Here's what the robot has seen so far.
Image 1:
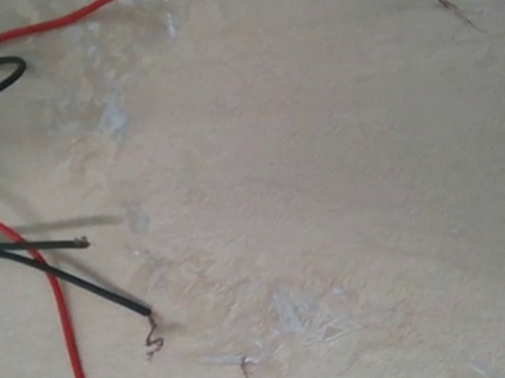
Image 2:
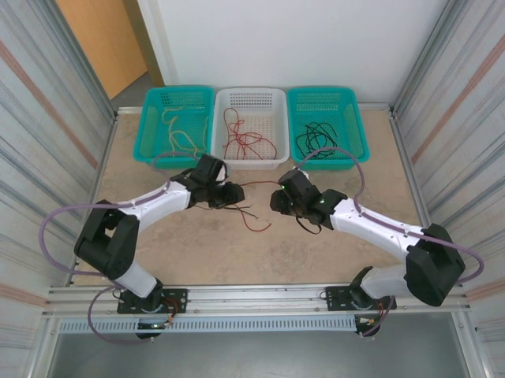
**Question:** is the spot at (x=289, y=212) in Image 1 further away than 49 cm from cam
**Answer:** no

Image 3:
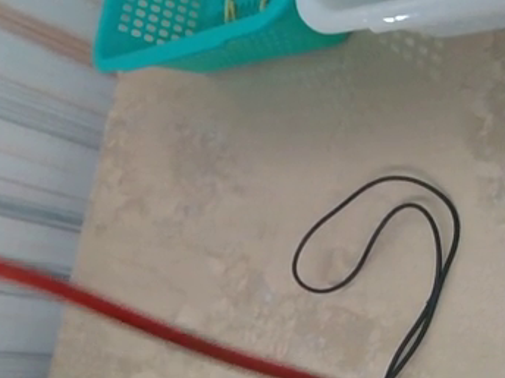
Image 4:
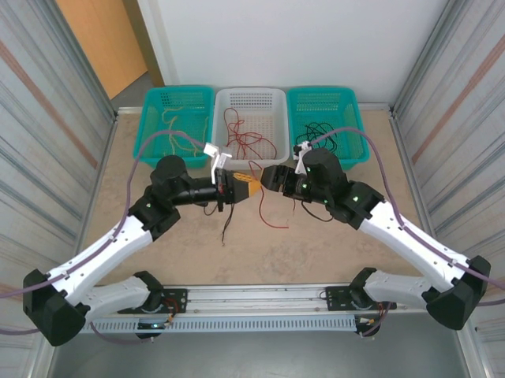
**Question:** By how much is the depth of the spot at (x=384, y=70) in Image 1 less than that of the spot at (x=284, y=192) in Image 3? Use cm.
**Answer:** 27.8 cm

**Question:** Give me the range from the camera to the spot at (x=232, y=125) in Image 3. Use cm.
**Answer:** 54.6 cm

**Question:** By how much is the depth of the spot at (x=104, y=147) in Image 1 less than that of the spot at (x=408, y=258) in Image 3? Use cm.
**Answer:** 14.6 cm

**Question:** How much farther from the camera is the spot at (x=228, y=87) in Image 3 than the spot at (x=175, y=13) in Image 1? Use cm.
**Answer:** 33.5 cm

